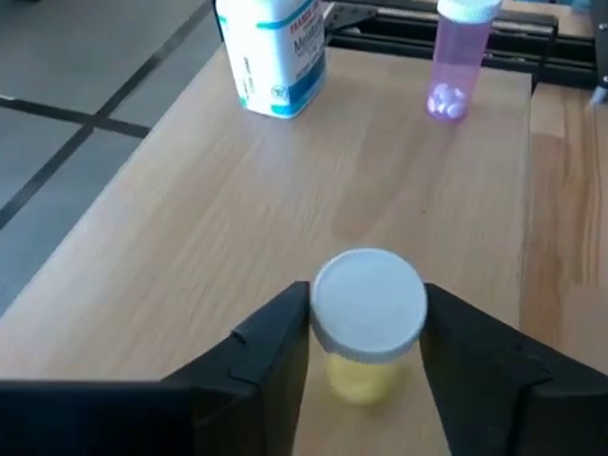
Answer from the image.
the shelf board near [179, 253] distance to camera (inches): 7.1
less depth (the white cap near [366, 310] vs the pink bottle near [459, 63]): white cap
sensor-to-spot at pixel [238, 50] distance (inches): 7.9
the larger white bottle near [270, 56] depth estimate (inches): 7.8
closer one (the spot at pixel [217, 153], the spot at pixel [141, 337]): spot at pixel [141, 337]
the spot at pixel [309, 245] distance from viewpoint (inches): 6.9
